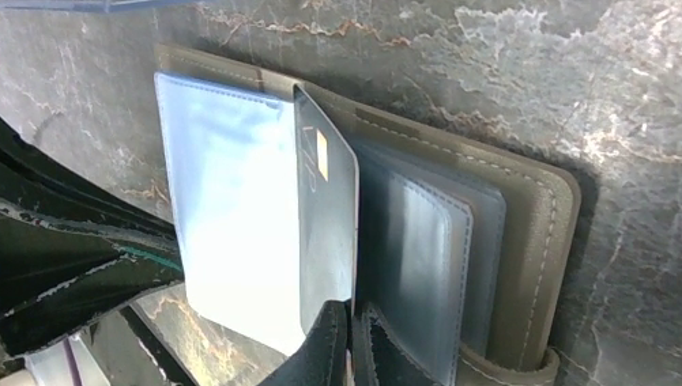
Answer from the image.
What's the z-distance of the point at (498, 205) from the camera?
117 mm
What depth does the camera see the point at (609, 2) at?
98 mm
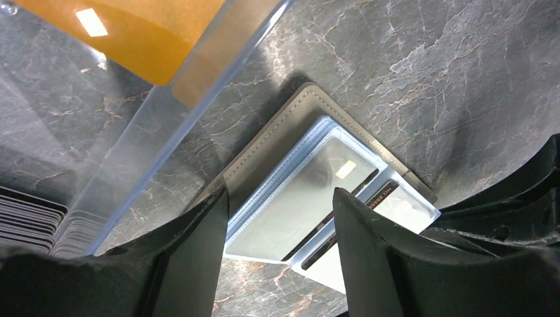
What's the z-distance of the point at (502, 195) from the camera?
165 mm
What depth does the camera see the point at (397, 40) at?
135 mm
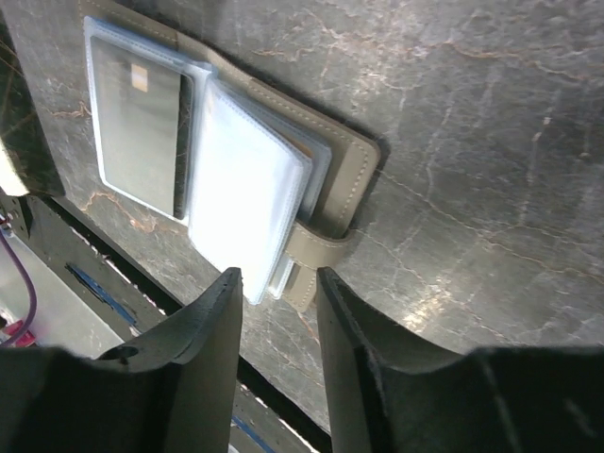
What's the z-distance of the point at (284, 141) from the camera?
150 mm
What depth does the camera see the point at (256, 162) at?
161 mm
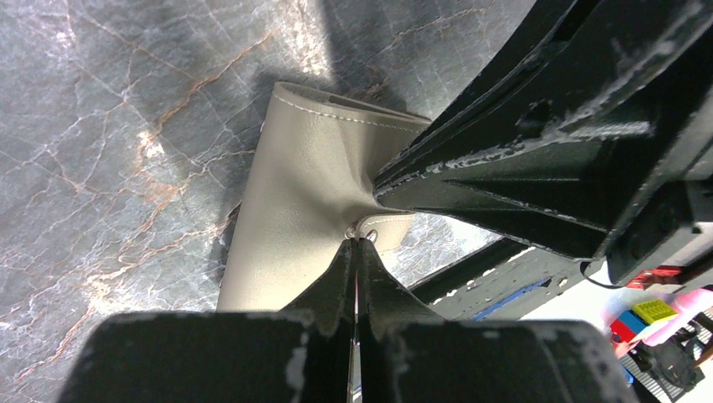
What's the z-distance of the point at (126, 172) from the camera?
120 mm
What depth does the camera see the point at (7, 196) at?
110 mm
